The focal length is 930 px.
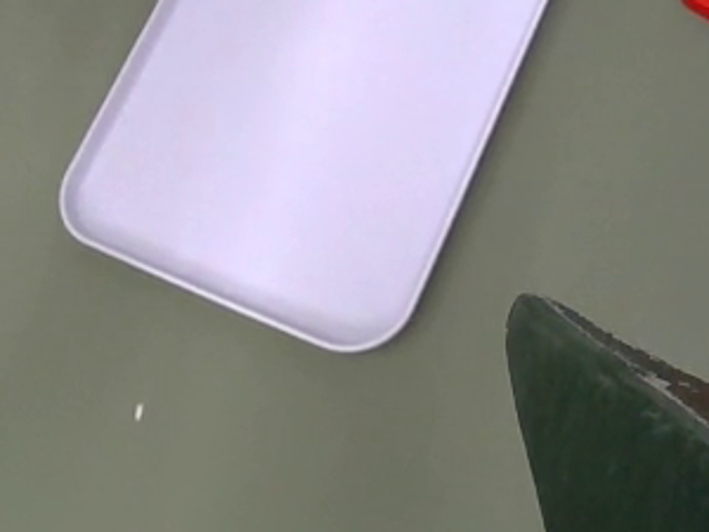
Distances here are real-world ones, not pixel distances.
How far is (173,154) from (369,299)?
0.146m

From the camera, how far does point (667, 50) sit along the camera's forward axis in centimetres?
48.1

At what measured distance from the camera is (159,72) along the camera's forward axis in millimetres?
546

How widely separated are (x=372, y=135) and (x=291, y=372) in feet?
0.437

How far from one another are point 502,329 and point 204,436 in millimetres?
158

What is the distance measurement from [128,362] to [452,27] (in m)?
0.255

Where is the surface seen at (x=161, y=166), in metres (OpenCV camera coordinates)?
(-0.111, -0.057, 0.526)

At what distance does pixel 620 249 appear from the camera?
45.7 centimetres

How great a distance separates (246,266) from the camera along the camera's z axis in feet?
1.627

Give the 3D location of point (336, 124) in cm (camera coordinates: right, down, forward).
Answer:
(-1.0, -7.8, 50.9)

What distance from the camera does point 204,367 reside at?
486 mm

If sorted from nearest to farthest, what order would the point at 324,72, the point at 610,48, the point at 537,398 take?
the point at 537,398, the point at 610,48, the point at 324,72

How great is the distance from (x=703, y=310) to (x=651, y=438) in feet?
1.185

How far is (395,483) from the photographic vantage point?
0.448m

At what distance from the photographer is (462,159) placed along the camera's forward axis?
0.486m

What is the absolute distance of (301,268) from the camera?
1.603 feet

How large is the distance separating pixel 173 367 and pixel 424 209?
15.6 centimetres

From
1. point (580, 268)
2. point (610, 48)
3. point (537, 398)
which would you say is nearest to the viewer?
point (537, 398)

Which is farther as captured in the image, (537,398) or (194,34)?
(194,34)

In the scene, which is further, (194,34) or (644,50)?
(194,34)

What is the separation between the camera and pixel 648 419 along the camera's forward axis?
103 millimetres

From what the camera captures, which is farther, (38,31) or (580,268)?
(38,31)

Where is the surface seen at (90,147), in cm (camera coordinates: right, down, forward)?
(-15.6, -7.0, 53.3)
